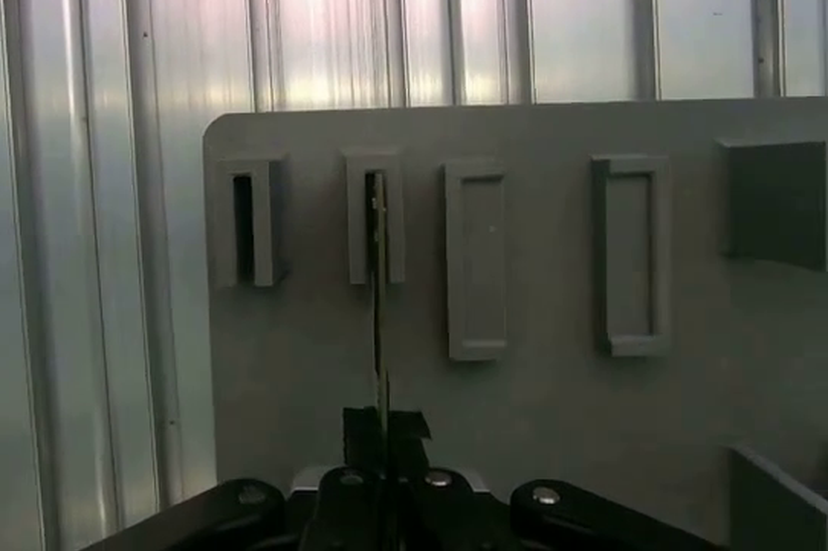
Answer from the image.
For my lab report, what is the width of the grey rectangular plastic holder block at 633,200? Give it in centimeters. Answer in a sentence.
The grey rectangular plastic holder block at 633,200 has a width of 2.0 centimeters.

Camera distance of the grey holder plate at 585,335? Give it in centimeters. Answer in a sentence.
The distance from the camera to the grey holder plate at 585,335 is 18.7 centimeters.

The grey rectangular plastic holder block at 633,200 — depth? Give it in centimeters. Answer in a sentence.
From the viewpoint of this photo, the grey rectangular plastic holder block at 633,200 is 17.6 centimeters away.

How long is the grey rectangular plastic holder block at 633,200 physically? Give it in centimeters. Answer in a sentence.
Tip to tip, the grey rectangular plastic holder block at 633,200 measures about 5.8 centimeters.

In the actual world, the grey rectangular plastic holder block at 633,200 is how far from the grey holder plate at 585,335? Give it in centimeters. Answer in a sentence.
The distance from the grey rectangular plastic holder block at 633,200 to the grey holder plate at 585,335 is 4.4 centimeters.

